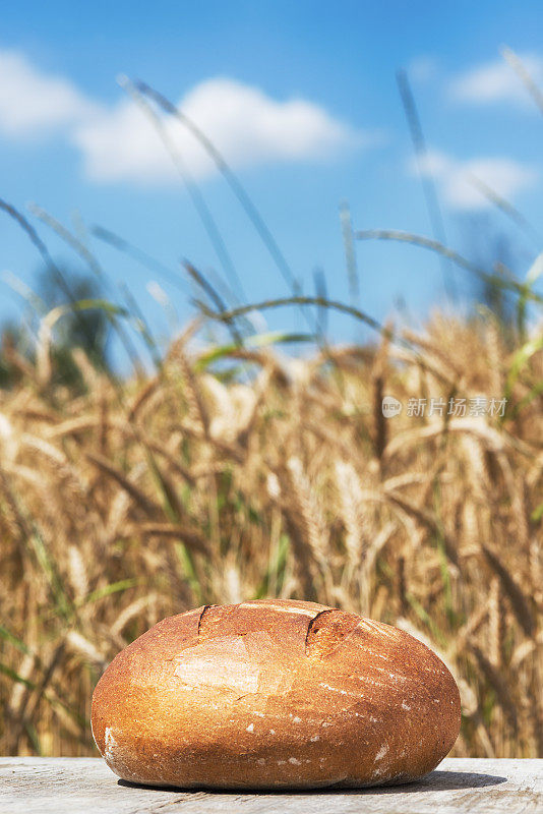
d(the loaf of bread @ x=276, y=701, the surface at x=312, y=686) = 2.6 centimetres.
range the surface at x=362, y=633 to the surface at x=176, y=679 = 13.0 centimetres.
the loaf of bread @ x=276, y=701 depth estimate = 93.4 centimetres.
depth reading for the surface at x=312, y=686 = 94.0 centimetres.
